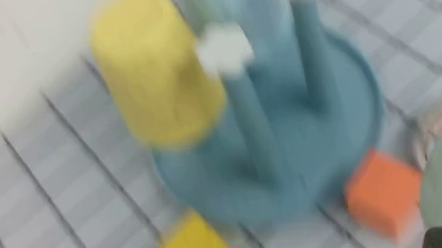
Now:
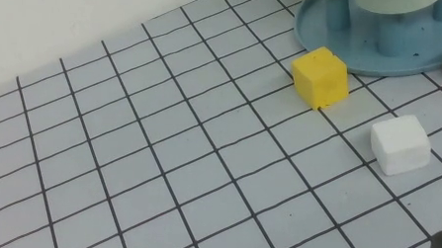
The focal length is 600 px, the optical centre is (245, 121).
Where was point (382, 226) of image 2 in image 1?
out of view
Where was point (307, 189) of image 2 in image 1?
out of view
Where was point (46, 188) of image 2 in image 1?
out of view
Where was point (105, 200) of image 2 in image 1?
out of view
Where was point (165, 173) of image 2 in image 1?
out of view
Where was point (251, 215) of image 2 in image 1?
out of view
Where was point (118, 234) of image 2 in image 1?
out of view
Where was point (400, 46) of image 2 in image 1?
[285, 173]
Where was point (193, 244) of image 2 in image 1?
out of view
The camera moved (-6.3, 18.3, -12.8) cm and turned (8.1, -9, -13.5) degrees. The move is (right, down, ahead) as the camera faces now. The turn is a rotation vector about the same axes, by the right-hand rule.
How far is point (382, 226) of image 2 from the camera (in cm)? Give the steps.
Same point in image 1: out of view, so can't triangulate
Estimated depth: about 42.5 cm
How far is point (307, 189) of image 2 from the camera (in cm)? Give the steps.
Same point in image 1: out of view, so can't triangulate
Estimated depth: about 46.3 cm
